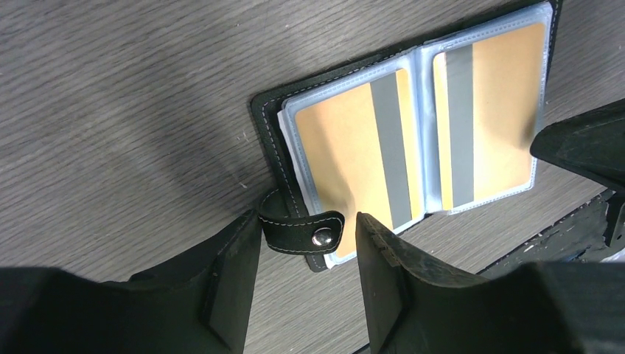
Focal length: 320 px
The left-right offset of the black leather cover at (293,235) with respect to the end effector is 0.5 centimetres to the left.
